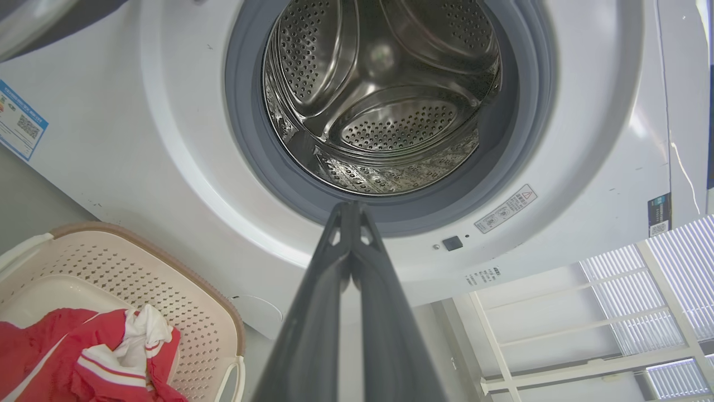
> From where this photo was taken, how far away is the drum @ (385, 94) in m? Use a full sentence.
The range from the camera to the drum @ (385, 94) is 0.660 m.
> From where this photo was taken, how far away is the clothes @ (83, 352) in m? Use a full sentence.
The range from the camera to the clothes @ (83, 352) is 0.320 m.
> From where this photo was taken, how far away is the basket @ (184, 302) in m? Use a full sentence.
The range from the camera to the basket @ (184, 302) is 0.422 m.
